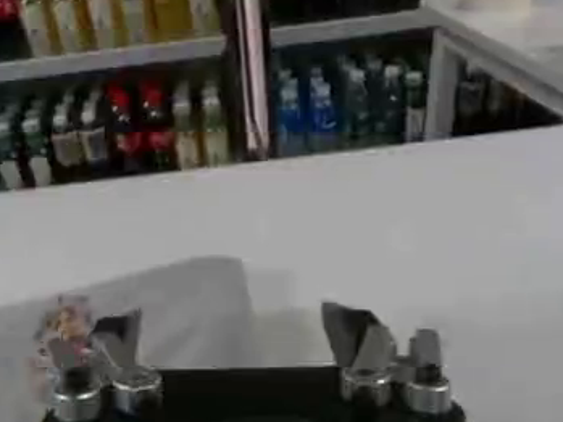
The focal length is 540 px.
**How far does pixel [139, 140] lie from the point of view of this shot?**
About 124.1 centimeters.

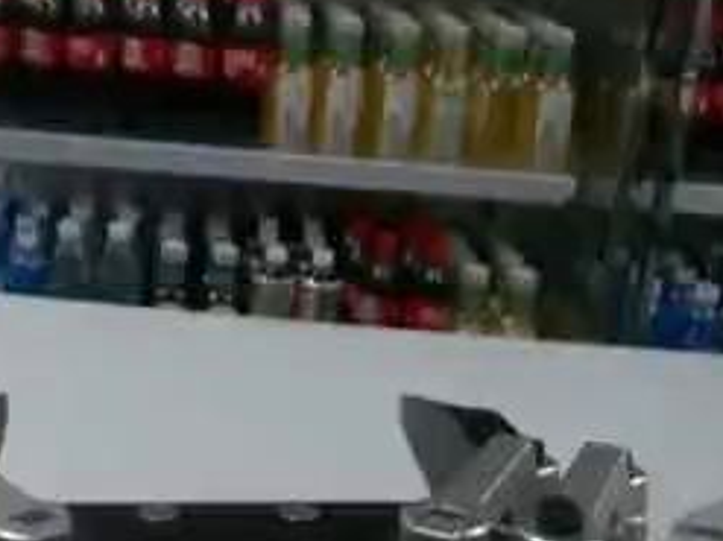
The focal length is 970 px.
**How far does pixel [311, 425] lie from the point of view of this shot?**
About 50.4 centimeters.

